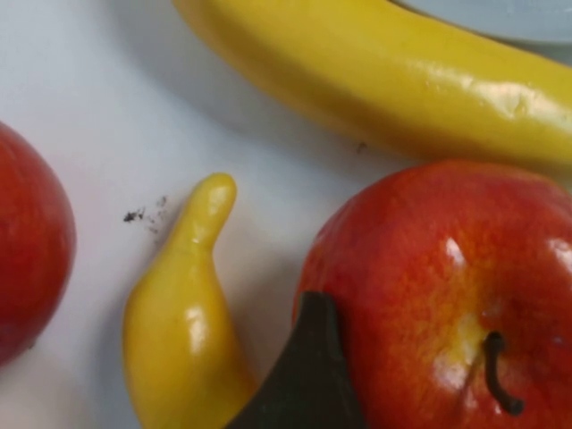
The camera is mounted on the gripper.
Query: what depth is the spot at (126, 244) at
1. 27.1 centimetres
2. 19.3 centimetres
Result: 2. 19.3 centimetres
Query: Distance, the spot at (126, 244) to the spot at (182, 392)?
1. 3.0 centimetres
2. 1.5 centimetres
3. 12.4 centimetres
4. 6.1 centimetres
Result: 4. 6.1 centimetres
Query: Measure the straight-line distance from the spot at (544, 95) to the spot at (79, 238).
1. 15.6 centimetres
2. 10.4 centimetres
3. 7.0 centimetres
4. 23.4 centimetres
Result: 1. 15.6 centimetres
